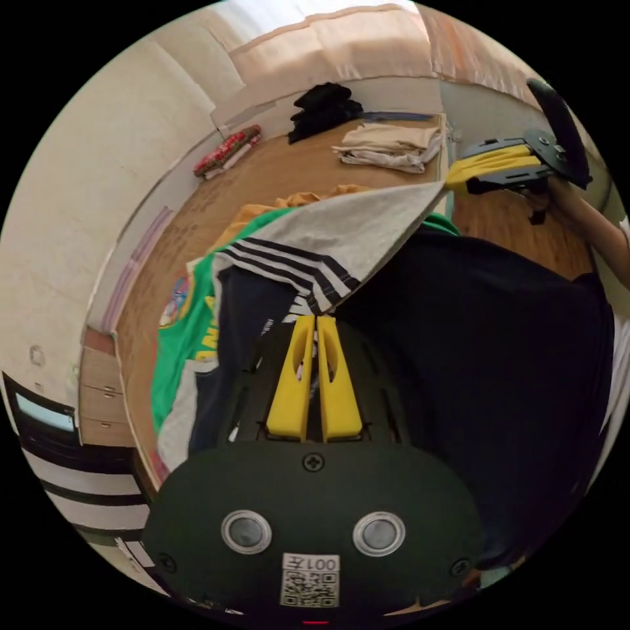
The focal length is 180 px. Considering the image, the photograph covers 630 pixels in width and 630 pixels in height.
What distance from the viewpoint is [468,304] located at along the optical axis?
7.39 inches

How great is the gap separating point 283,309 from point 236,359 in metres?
0.117

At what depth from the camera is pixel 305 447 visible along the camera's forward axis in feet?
0.162

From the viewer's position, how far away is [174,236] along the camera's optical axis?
0.986 meters

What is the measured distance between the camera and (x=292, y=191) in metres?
0.549

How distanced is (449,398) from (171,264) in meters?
1.204

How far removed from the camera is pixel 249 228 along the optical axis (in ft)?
1.251

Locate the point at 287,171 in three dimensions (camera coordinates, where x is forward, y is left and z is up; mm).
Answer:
(637, 134, 631)

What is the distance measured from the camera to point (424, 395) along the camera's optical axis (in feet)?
0.570

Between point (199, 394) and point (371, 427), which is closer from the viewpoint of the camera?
point (371, 427)

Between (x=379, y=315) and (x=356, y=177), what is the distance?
0.491 m

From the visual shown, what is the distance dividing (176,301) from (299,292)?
1.593ft

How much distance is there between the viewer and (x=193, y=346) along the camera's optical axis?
36.5 cm

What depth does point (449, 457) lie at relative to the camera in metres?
0.139

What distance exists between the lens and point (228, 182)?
920 mm

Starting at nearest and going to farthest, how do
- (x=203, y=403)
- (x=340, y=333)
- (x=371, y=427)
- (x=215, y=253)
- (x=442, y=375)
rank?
(x=371, y=427), (x=340, y=333), (x=442, y=375), (x=203, y=403), (x=215, y=253)

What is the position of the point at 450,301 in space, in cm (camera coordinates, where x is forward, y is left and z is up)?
(19.7, -16.6, 2.1)

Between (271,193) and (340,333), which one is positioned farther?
(271,193)

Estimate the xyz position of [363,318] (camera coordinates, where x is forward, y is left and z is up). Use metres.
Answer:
(0.222, -0.055, 0.000)

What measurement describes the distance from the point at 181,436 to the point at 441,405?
394 millimetres

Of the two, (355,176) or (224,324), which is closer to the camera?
(224,324)

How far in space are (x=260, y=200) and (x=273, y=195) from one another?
0.063m

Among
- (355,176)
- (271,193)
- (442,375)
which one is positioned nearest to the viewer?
(442,375)
